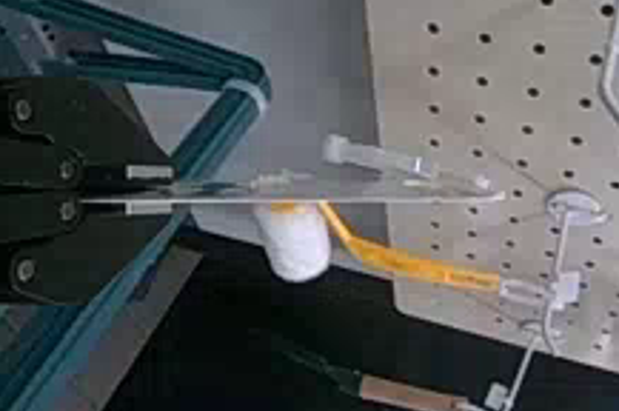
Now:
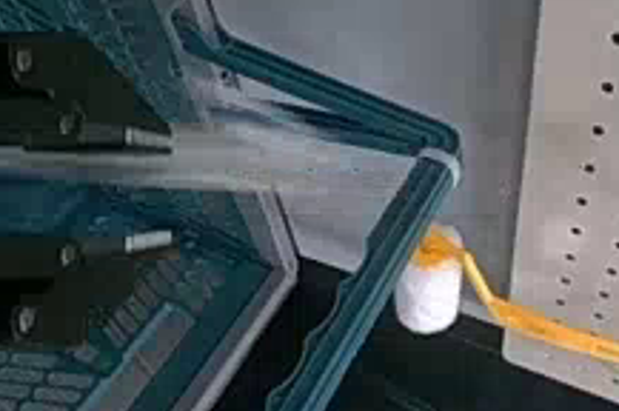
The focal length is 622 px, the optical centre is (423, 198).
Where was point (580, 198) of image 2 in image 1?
[432, 139]
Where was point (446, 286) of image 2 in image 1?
[305, 229]
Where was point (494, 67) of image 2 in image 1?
[343, 20]
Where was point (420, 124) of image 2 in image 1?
[229, 60]
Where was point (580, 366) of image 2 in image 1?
[466, 308]
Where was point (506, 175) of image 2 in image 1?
[374, 128]
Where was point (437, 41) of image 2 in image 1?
out of view
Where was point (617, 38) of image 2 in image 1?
out of view
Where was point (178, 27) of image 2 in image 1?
out of view
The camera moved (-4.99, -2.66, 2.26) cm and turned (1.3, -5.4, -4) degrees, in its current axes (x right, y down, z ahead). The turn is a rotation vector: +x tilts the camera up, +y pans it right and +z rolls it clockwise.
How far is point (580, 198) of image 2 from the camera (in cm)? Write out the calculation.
In image 1: (432, 139)
Lens distortion: small
Without the rotation = (432, 139) rotated by (-1.3, 5.4, 4) degrees = (494, 156)
Parallax in x = 494 - 580 = -86 px
Pixels from centre = 494 - 423 = 71 px
Depth = (focal length · move right - pixels from centre · move ahead) / parallax = (622 · (-4.99) - 71 · 2.26) / (-86) = (-3103.78 - 160.46) / (-86) = -3264.24 / (-86) = 38.0 cm
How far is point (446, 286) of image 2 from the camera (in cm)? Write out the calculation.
In image 1: (305, 229)
Lens distortion: small
Without the rotation = (305, 229) rotated by (-1.3, 5.4, 4) degrees = (362, 236)
Parallax in x = 362 - 446 = -84 px
Pixels from centre = 362 - 423 = -61 px
Depth = (focal length · move right - pixels from centre · move ahead) / parallax = (622 · (-4.99) - (-61) · 2.26) / (-84) = (-3103.78 - (-137.86)) / (-84) = -2965.92 / (-84) = 35.3 cm
